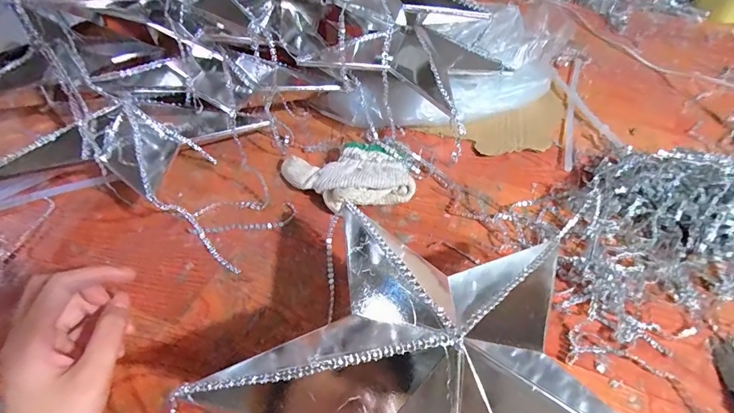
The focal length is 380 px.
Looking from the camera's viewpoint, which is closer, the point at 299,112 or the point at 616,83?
the point at 299,112

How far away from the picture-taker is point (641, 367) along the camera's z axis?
0.932 ft

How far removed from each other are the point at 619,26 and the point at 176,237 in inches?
31.34

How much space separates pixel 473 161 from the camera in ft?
1.419

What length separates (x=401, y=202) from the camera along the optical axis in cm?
37.9

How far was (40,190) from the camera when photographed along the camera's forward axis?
0.376 m

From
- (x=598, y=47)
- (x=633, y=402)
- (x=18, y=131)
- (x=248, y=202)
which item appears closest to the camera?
(x=633, y=402)

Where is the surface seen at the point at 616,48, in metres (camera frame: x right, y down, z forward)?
(0.409, -0.259, 0.624)

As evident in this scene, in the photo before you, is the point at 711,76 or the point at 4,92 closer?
the point at 4,92

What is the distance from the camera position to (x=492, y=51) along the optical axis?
47.8 cm

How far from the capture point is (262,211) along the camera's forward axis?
1.229 feet

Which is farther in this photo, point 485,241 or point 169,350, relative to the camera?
point 485,241

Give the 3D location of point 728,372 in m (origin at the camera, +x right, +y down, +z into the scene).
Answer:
(0.268, 0.123, 0.283)

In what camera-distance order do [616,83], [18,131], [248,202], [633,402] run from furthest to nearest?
[616,83] → [18,131] → [248,202] → [633,402]

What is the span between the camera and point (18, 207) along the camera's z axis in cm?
37.0

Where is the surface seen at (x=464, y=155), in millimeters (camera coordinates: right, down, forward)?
(112, -59, 436)

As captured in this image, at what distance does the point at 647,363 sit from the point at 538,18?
0.409 metres

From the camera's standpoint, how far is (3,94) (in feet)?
1.373

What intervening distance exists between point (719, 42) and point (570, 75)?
0.327 metres

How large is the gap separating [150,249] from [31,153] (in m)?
0.143

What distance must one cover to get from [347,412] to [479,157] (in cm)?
30.2

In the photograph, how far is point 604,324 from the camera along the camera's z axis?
307 mm

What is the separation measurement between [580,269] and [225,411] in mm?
302
